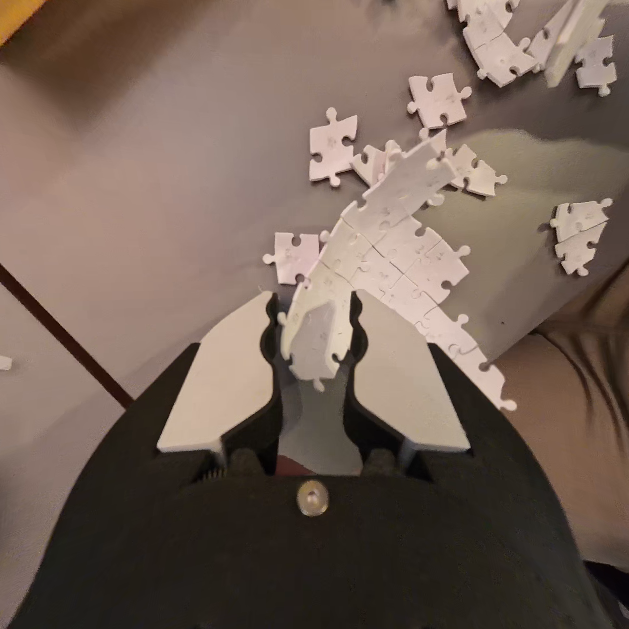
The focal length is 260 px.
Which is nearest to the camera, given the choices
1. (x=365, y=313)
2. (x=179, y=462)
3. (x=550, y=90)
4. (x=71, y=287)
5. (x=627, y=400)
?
(x=179, y=462)

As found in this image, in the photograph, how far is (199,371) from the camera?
0.081 m

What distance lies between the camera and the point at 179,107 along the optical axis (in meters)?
0.133

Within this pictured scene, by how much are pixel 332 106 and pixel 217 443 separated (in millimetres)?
171

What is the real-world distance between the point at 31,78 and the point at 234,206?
3.99 inches

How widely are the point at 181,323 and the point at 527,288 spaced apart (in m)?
0.228

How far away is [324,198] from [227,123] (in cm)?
6.2

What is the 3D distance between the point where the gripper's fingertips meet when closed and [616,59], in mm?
254

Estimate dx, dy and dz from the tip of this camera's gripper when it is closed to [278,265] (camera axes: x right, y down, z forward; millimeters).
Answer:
(-21, -18, 8)

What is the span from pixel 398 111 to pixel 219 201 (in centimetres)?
11.5

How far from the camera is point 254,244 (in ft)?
0.488

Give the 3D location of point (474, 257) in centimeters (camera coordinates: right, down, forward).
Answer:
(10.5, -3.8, 17.4)

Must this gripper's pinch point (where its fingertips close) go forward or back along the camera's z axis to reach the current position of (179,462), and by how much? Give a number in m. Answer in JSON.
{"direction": "back", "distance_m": 0.085}

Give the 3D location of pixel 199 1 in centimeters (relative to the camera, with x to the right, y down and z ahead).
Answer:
(-5.6, -15.2, 12.8)

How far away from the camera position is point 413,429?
0.212ft

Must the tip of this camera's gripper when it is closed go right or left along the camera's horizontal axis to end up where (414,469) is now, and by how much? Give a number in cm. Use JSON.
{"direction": "right", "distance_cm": 2.3}

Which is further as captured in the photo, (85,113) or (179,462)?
(85,113)

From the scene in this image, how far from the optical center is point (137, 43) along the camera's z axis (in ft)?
0.413

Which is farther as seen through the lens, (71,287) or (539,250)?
(539,250)

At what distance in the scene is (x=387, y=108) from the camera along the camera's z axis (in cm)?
15.1

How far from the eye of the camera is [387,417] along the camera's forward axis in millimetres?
67

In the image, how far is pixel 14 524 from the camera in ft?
0.510

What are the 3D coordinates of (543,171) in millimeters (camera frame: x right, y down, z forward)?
(151, -95, 175)

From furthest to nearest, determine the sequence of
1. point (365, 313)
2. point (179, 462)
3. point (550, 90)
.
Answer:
point (550, 90), point (365, 313), point (179, 462)

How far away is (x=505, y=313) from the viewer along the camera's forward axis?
7.28 inches

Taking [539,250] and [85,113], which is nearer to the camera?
[85,113]

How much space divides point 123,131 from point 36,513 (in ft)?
0.729
